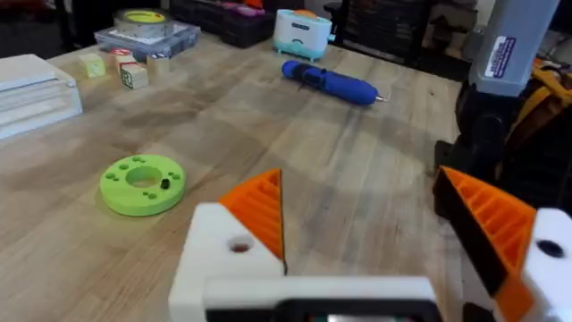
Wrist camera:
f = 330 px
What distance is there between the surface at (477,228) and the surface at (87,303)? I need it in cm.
roughly 28.9 cm
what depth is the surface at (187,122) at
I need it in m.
Its depth is about 0.502 m.
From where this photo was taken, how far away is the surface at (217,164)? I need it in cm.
43.6 cm, roughly.
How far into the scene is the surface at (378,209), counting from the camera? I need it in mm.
I'd estimate 416 mm.
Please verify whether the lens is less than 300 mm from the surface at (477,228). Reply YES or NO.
YES
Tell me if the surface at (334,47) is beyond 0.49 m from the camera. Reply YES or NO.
YES
